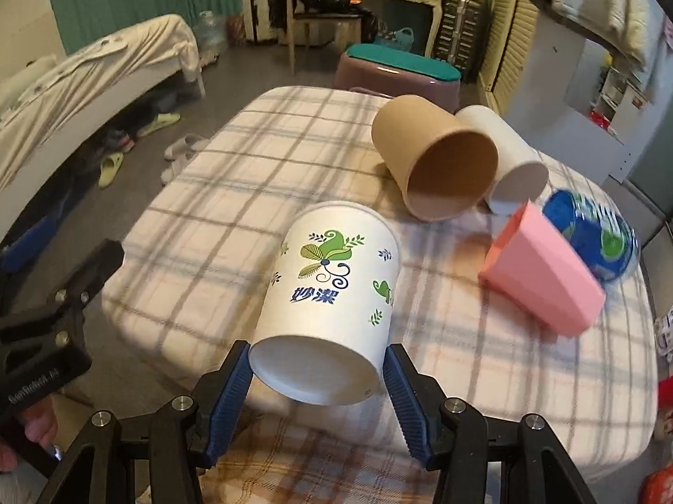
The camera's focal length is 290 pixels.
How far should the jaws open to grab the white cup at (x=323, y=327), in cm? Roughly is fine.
5 cm
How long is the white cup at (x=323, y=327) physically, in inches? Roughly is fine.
4 in
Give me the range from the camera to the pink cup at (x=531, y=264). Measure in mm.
150 mm
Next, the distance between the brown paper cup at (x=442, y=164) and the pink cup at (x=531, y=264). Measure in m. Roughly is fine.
0.13 m
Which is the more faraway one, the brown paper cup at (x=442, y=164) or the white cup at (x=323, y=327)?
the brown paper cup
